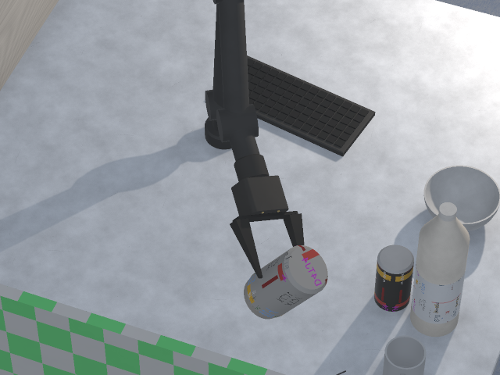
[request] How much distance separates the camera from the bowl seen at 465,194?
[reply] 3.58m
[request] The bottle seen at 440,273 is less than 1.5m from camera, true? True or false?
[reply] false
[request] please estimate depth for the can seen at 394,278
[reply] 3.33m
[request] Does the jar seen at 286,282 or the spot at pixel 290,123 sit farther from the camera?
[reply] the spot at pixel 290,123
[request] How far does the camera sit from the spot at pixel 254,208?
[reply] 3.21m
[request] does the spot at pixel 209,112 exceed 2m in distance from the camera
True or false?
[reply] true
